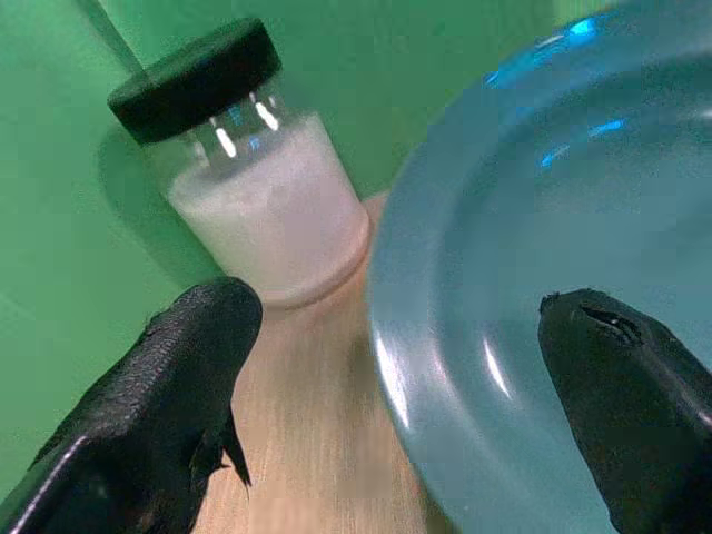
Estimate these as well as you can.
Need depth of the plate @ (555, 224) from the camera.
About 163 mm.
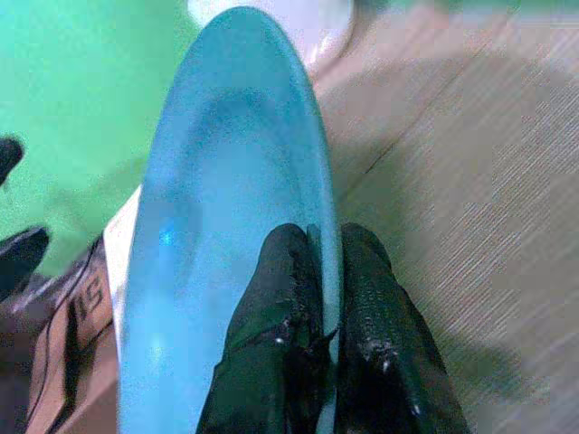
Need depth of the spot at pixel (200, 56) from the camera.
About 156 mm.
